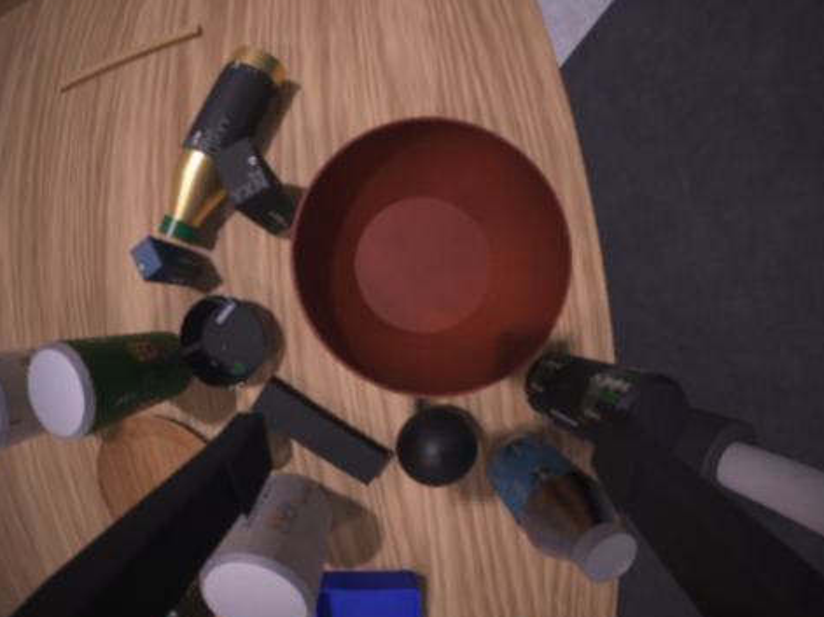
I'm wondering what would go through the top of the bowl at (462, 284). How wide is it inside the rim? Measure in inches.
roughly 6.3 in
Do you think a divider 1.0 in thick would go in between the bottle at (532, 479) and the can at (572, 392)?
no
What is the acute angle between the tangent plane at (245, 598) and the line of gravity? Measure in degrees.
roughly 90°
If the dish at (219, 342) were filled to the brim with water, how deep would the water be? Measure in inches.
roughly 1.0 in
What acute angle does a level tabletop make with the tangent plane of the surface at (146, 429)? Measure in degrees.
roughly 22°
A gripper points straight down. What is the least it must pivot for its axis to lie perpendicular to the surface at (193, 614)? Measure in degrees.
roughly 89°
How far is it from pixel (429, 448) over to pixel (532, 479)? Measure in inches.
roughly 2.6 in
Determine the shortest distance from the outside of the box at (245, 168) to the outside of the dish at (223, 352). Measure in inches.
roughly 2.0 in
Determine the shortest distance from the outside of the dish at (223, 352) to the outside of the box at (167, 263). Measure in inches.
roughly 0.9 in
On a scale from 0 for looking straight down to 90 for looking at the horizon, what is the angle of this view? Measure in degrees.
roughly 5°
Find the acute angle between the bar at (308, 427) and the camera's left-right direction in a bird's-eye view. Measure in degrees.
roughly 34°
